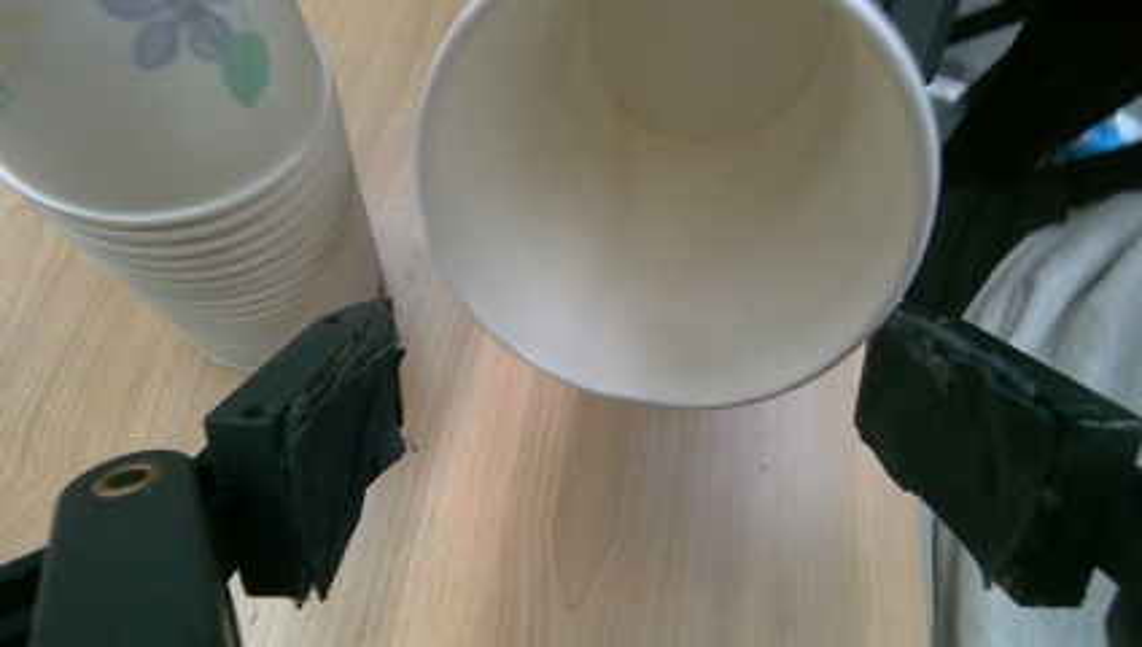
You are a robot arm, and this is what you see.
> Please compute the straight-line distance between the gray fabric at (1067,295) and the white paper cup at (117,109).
About 309 mm apart.
